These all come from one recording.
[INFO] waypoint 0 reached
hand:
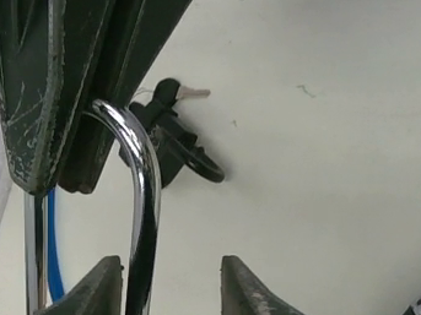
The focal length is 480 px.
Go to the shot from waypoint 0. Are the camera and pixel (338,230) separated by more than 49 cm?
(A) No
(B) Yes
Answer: (A)
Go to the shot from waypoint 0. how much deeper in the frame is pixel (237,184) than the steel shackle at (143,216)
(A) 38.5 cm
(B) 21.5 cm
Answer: (B)
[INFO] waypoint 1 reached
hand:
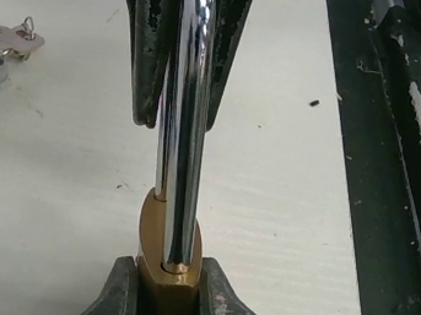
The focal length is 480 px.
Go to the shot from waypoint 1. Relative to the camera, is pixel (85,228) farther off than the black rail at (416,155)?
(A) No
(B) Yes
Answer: (A)
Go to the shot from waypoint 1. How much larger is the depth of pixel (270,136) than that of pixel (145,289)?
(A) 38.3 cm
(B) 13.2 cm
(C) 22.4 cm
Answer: (B)
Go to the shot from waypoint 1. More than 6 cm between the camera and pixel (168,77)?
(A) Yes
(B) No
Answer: (A)
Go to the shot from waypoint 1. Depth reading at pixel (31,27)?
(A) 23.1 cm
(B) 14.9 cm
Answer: (A)
